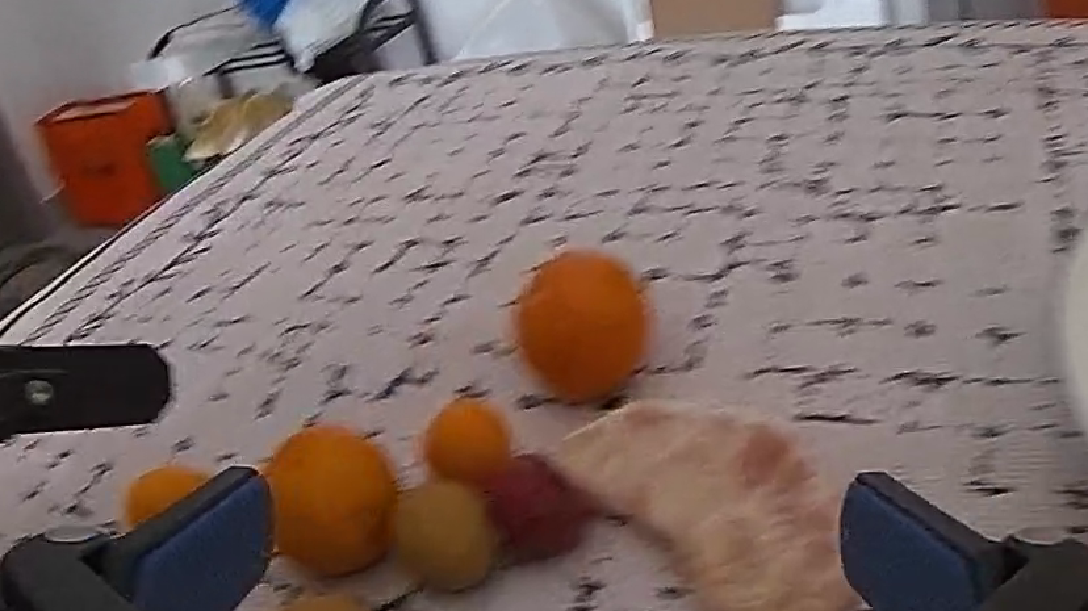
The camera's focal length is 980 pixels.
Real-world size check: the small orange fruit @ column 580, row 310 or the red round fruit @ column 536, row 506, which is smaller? The red round fruit
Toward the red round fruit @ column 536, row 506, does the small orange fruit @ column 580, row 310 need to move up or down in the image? Down
